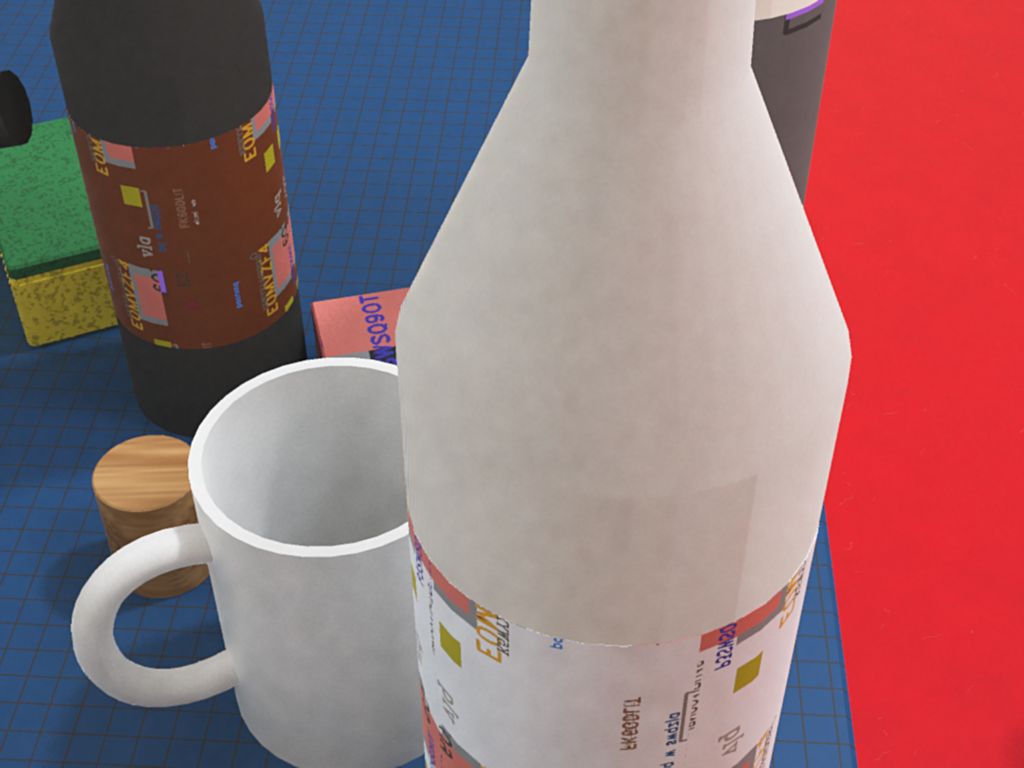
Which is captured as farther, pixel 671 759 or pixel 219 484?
pixel 219 484

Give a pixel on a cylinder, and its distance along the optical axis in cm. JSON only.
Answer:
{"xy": [148, 502], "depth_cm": 42.1}

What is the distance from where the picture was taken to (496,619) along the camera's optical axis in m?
0.252

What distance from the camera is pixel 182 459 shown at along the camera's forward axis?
0.433 metres

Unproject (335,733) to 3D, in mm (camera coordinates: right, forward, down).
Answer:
(-46, 387, 91)

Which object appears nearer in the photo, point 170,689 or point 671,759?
point 671,759

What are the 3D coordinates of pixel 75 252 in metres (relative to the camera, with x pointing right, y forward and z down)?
(-0.150, 0.510, -0.045)

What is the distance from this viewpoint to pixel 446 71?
0.666 meters

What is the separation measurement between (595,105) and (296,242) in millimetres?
383

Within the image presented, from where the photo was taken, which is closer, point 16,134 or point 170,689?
point 170,689

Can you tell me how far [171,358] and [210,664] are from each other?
116 millimetres

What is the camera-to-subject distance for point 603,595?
0.238 m

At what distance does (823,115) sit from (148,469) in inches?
77.90

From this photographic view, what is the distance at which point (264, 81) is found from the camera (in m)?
0.430

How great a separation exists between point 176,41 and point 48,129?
18.6 centimetres

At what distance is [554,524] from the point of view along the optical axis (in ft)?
0.750

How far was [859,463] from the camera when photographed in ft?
5.664

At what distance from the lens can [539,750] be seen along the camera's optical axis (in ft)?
0.889
